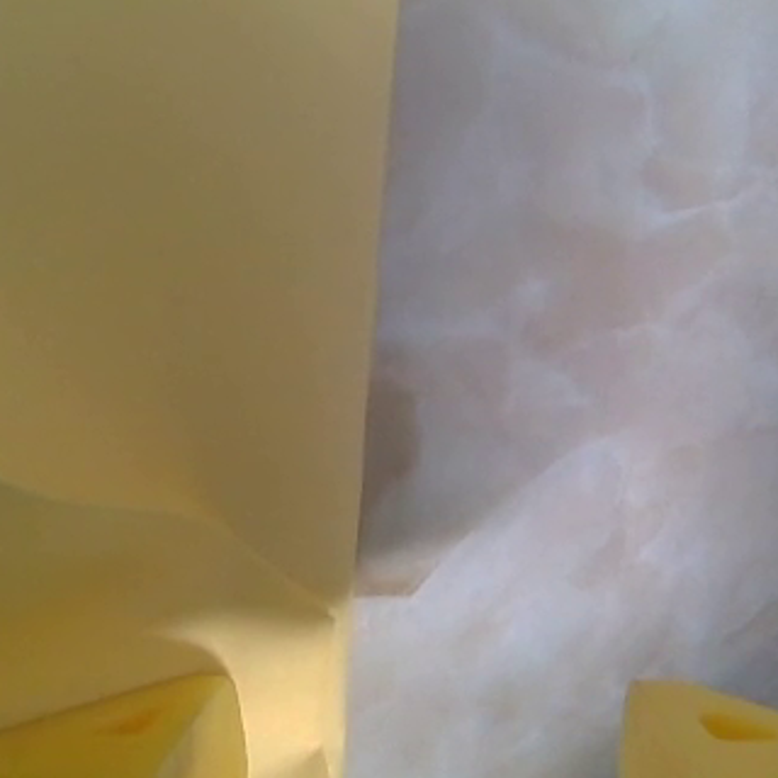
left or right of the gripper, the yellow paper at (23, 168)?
left

